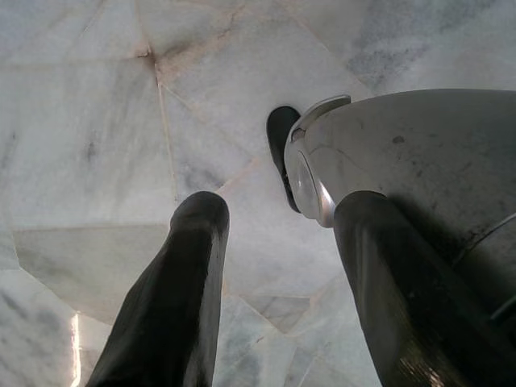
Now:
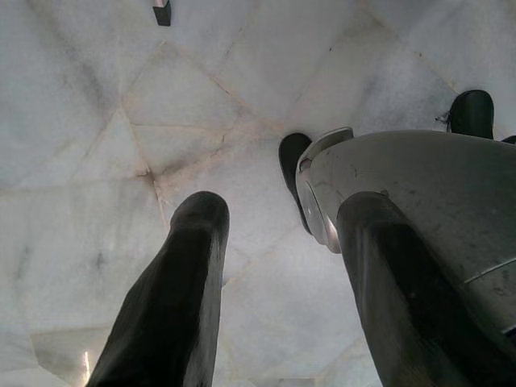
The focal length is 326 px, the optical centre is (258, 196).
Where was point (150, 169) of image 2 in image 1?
[151, 50]
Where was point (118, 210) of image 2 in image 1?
[114, 95]
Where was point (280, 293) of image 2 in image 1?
[281, 198]
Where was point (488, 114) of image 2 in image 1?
out of view
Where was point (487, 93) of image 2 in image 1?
out of view
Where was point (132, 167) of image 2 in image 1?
[132, 46]
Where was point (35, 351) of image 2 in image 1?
[16, 250]
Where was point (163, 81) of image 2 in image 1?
out of view
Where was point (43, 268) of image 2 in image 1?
[31, 157]
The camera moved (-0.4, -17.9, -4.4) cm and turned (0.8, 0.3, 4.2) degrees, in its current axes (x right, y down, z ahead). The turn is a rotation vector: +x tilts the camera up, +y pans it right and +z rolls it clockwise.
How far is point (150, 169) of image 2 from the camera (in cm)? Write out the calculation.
In image 1: (151, 50)
Lens distortion: small
With the camera's turn undone = (151, 50) rotated by (-0.8, -0.3, -4.2) degrees = (140, 63)
Disparity in y = 63 − 169 = -106 px
Pixels from centre = 63 − 196 = -133 px
Depth = (focal length × move down − pixels from centre × move ahead) ÷ disparity = (326 × (-17.9) − (-133) × (-4.4)) ÷ (-106) = (-5835.4 − 585.2) ÷ (-106) = -6420.6 ÷ (-106) = 60.6 cm
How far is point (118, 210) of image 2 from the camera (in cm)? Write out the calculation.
In image 1: (114, 95)
Lens distortion: small
With the camera's turn undone = (114, 95) rotated by (-0.8, -0.3, -4.2) degrees = (106, 111)
Disparity in y = 111 − 210 = -99 px
Pixels from centre = 111 − 196 = -85 px
Depth = (focal length × move down − pixels from centre × move ahead) ÷ disparity = (326 × (-17.9) − (-85) × (-4.4)) ÷ (-99) = (-5835.4 − 374) ÷ (-99) = -6209.4 ÷ (-99) = 62.7 cm
